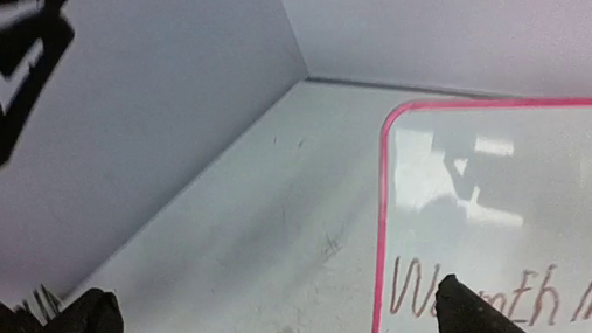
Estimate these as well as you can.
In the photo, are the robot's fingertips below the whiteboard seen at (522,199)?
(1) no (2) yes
(2) yes
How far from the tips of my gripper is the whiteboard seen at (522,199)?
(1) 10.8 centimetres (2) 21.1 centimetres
(2) 21.1 centimetres
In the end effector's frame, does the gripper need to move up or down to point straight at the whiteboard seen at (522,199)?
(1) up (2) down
(2) down
